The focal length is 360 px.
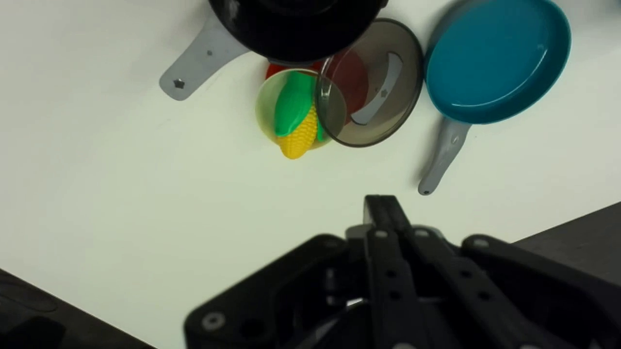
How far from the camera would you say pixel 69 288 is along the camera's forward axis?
0.551m

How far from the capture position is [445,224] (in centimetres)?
46.6

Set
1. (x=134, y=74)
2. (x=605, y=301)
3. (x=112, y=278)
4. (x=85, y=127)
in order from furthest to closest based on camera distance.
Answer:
(x=112, y=278) > (x=85, y=127) > (x=134, y=74) > (x=605, y=301)

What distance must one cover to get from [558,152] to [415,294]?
39.5cm

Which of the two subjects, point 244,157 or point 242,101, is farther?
point 244,157

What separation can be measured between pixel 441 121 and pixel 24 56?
39.9 cm

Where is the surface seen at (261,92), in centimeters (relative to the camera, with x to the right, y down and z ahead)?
(-4.3, -7.2, 30.8)

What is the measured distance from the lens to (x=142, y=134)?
375 millimetres

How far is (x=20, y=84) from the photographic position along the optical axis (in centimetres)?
33.9

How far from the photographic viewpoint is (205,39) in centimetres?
24.2

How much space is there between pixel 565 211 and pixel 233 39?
1.483 feet

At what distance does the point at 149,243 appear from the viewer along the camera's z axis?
19.14 inches

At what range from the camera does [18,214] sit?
44.9 cm

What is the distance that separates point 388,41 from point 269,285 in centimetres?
25.9

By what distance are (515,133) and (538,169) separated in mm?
67

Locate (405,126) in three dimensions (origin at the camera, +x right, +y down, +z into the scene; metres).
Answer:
(0.098, -0.051, 0.370)

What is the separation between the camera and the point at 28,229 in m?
0.467

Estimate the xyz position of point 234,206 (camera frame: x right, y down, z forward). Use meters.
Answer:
(-0.096, 0.038, 0.443)

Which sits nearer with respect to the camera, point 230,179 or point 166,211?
point 230,179

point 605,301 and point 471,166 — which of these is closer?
point 605,301

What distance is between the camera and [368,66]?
295 millimetres

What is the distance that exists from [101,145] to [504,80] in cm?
41.3

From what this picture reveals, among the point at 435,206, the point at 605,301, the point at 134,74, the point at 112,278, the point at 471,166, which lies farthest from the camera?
the point at 112,278
